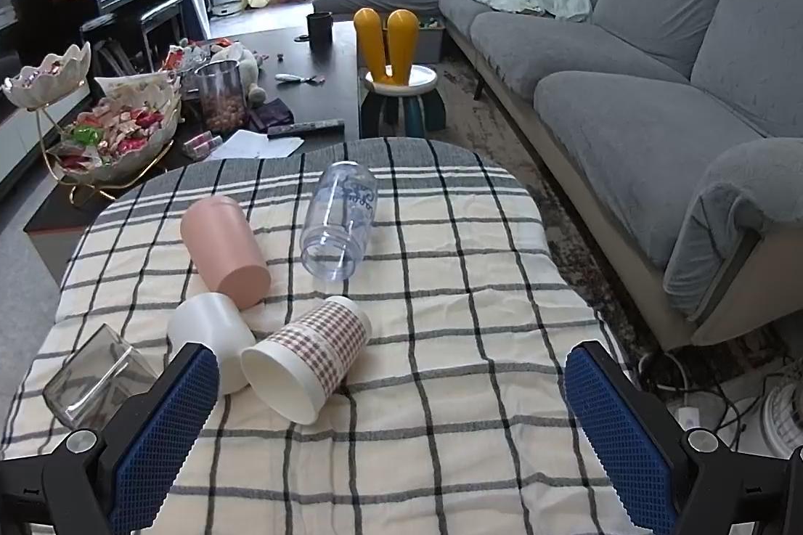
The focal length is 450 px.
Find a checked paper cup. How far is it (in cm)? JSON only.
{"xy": [294, 366], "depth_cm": 28.3}
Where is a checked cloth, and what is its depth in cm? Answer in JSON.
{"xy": [443, 517], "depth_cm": 25.3}
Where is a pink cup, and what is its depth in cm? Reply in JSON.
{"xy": [217, 236], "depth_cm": 40.0}
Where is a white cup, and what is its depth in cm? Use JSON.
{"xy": [209, 318], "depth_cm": 32.2}
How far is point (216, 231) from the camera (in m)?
0.404
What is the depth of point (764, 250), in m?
0.451
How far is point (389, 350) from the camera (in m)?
0.368
